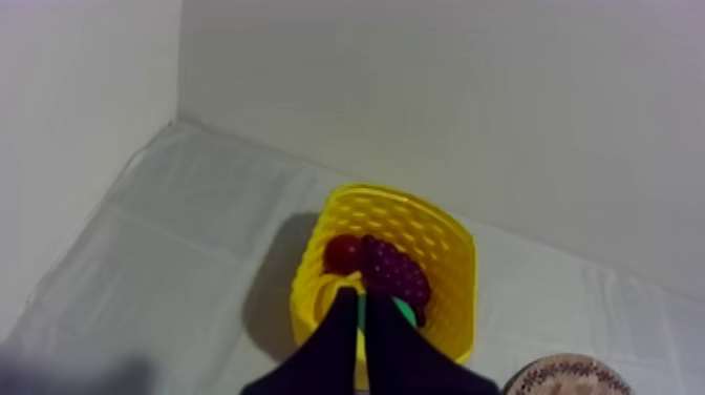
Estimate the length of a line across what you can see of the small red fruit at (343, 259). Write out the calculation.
True size ≈ 5.3 cm
Edge pixels: (343, 234), (343, 274)
Apparent size = 274 − 234 = 40 px
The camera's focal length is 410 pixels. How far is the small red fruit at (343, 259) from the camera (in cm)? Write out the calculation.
Depth = focal length × true size ÷ apparent size = 410 × 5.3 ÷ 40 = 54.3 cm
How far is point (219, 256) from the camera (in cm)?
51.3
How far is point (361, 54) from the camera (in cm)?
55.9
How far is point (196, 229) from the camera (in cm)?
53.4
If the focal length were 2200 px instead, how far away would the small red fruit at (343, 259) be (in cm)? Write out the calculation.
Depth = focal length × true size ÷ apparent size = 2200 × 5.3 ÷ 40 = 291.5 cm
